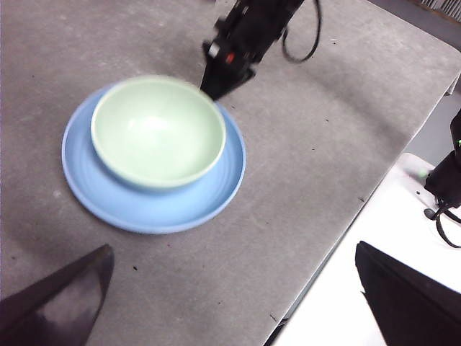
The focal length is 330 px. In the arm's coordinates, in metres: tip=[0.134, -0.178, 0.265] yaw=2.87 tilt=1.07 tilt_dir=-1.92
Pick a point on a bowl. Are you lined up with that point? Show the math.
Bowl: at (158, 130)
Where the gripper would land if lowered vertically: below the picture
Error right in the picture ≈ -0.079 m
Error up in the picture ≈ 0.276 m
Picture right, in the arm's axes = (cos(yaw), sin(yaw)) = (cos(2.87), sin(2.87)) = (-0.963, 0.268)
Picture up, in the arm's axes = (-sin(yaw), cos(yaw)) = (-0.268, -0.963)
Move = error right × picture right + error up × picture up = -0.079 × (-0.963, 0.268) + 0.276 × (-0.268, -0.963) = (0.002, -0.287) m
Target = tip + move = (0.134, -0.178) + (0.002, -0.287) = (0.136, -0.465) m
Length of the move = √(0.002² + (-0.287)²) = 0.287 m
Lined up (within 0.02 m)? 0.287 ≥ 0.02, so no
